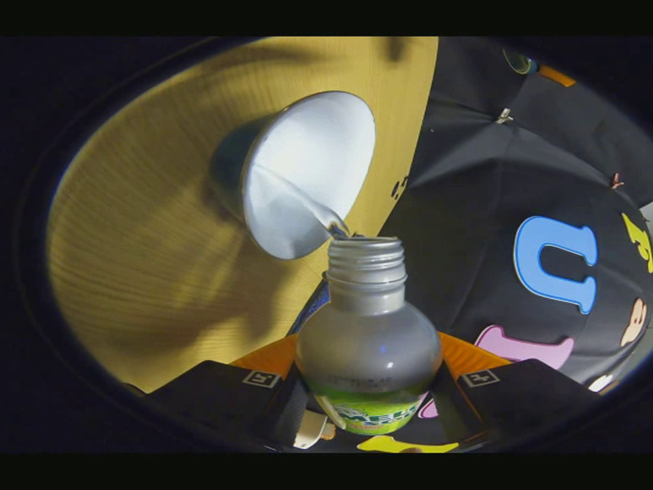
Estimate the distance between the camera and the spot at (524, 382). (in cm)
4.4
What's the distance from my viewpoint to the spot at (220, 364)? (in cm)
8.2
Tell me the distance from the viewpoint to the spot at (403, 413). (in cm)
8.0
Tell me how far into the scene the spot at (284, 376) sits, measured from the camera. (in cm)
8.3
Find the real distance, not the image one, between the spot at (439, 406) and the spot at (354, 386). (in cm)
5.0
What depth does the camera see the spot at (439, 406) at? (in cm)
7.1
